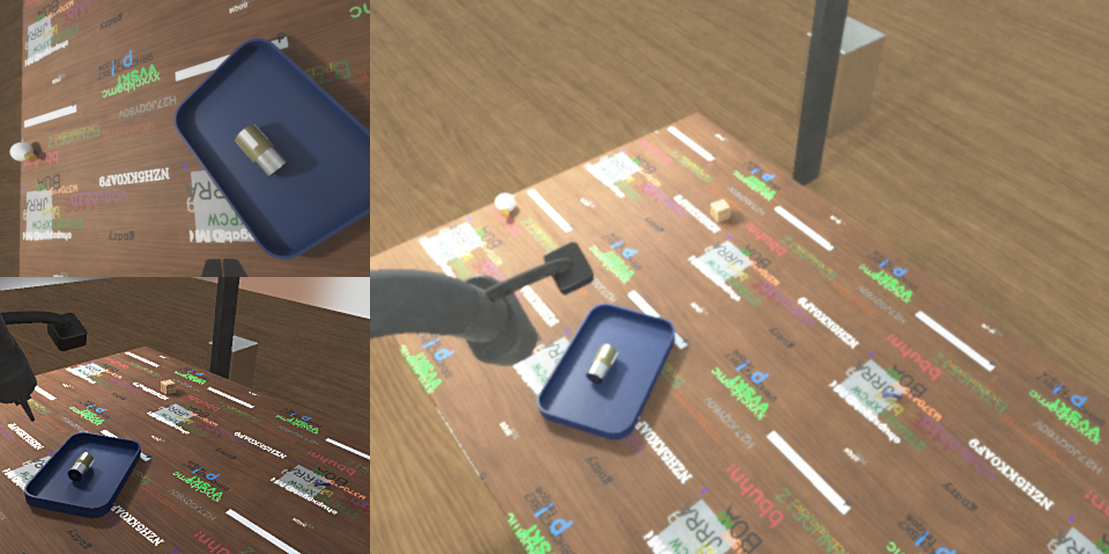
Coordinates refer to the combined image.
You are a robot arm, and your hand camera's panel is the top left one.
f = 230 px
- Which would be closer to the fingertips, the battery or the bulb? Answer in a sentence.
- Of the bulb and the battery, the fingertips are closer to the battery.
